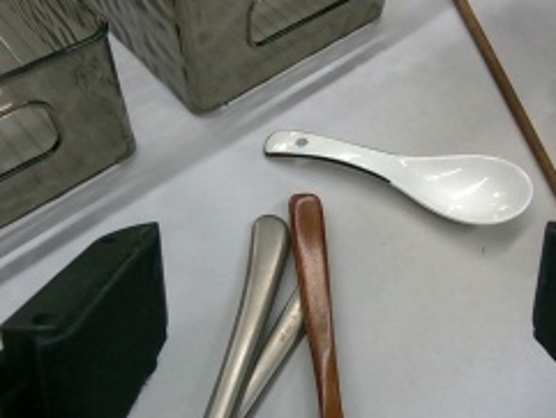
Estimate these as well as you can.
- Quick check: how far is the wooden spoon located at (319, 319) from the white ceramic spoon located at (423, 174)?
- 0.095 meters.
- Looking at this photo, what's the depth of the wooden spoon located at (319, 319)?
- 0.211 meters.
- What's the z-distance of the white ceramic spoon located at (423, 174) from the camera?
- 0.251 meters.
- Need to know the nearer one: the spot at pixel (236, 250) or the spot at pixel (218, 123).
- The spot at pixel (236, 250).
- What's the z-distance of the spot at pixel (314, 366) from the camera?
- 0.201 meters.
